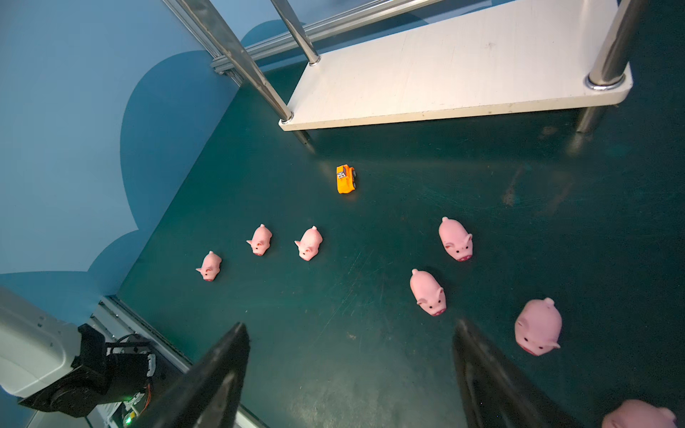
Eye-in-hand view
With the origin at the small pink plastic pig seen at (429, 293) and x increasing to the right in the image, is the corner pig seen at (308, 245)'s x coordinate negative or positive?
negative
If the small pink plastic pig seen at (429, 293) and the corner pig seen at (308, 245) swapped places, on which side of the corner pig seen at (308, 245) would the small pink plastic pig seen at (429, 293) then be in the image, right or left?
left
